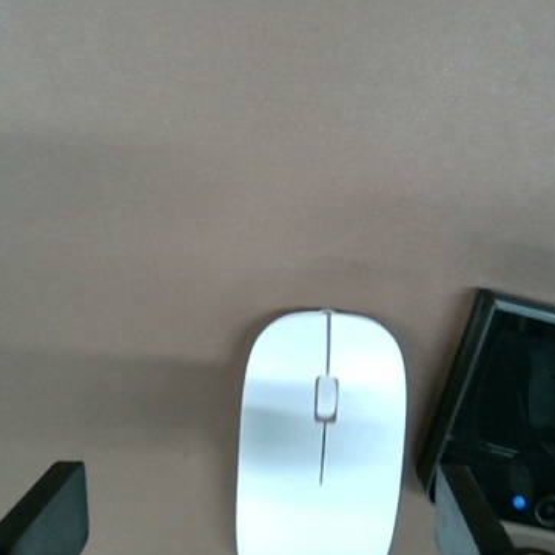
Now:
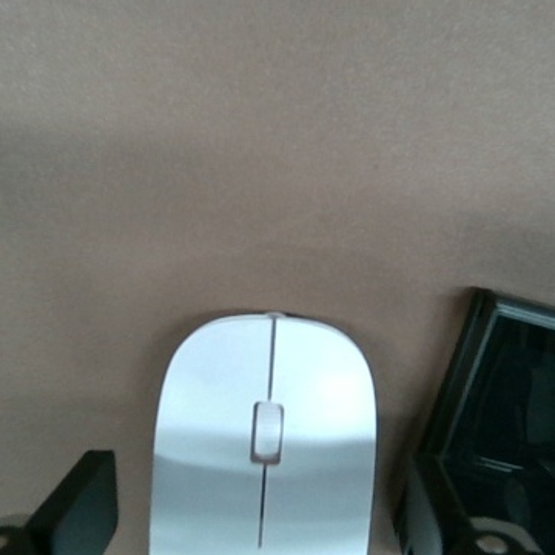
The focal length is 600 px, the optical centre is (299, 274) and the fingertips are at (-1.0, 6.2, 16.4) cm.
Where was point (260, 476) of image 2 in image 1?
[322, 431]
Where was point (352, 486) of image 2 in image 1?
[389, 438]
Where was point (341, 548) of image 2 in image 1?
[382, 485]
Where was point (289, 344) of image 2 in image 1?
[341, 334]
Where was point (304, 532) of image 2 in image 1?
[353, 473]
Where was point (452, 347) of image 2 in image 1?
[461, 333]
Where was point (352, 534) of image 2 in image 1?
[388, 476]
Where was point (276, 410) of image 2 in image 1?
[333, 383]
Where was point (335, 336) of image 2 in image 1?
[375, 327]
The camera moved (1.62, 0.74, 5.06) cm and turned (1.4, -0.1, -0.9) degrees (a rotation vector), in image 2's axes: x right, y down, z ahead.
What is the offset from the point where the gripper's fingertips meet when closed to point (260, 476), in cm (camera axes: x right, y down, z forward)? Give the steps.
In image 1: (322, 431)
Lens distortion: small
Corrected for the turn = (322, 431) rotated by (-1.4, 0.1, 0.9) degrees = (321, 447)
Parallax in x = 321 - 260 = 61 px
Pixels from centre = 321 - 299 = 22 px
Depth = (focal length × move right - pixels from centre × move ahead) / parallax = (600 × 1.62 - 22 × 5.06) / 61 = (972 - 111.32) / 61 = 860.68 / 61 = 14.1 cm
Right of the camera = (x - centre x) × depth / focal length = (260 - 299) × 14.1 / 600 = -0.9 cm
Down from the camera = (y - centre y) × depth / focal length = (476 - 274) × 14.1 / 600 = 4.7 cm
Offset = (right, down, depth) - fingertips = (-0.9, 4.7, 14.1) - (-1.0, 6.2, 16.4) = (0.1, -1.5, -2.3) cm
Between the fingers? maybe
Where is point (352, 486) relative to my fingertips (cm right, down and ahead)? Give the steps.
In image 1: (389, 438)
Lens distortion: small
Corrected for the turn = (389, 438) rotated by (-1.4, 0.1, 0.9) degrees = (388, 455)
Parallax in x = 388 - 352 = 36 px
Pixels from centre = 388 - 299 = 89 px
Depth = (focal length × move right - pixels from centre × move ahead) / parallax = (600 × 1.62 - 89 × 5.06) / 36 = (972 - 450.34) / 36 = 521.66 / 36 = 14.5 cm
Right of the camera = (x - centre x) × depth / focal length = (352 - 299) × 14.5 / 600 = 1.3 cm
Down from the camera = (y - centre y) × depth / focal length = (486 - 274) × 14.5 / 600 = 5.1 cm
Offset = (right, down, depth) - fingertips = (1.3, 5.1, 14.5) - (-1.0, 6.2, 16.4) = (2.3, -1.1, -1.9) cm
Between the fingers? maybe
